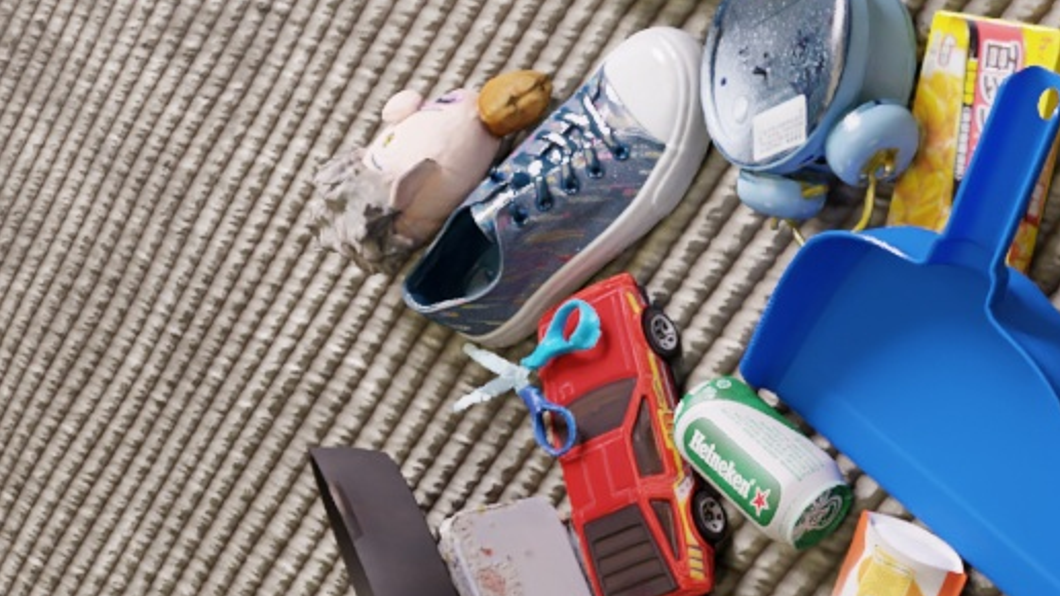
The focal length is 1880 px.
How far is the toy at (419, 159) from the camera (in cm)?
111.3
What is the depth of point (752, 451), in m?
0.976
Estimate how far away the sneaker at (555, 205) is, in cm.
106.8
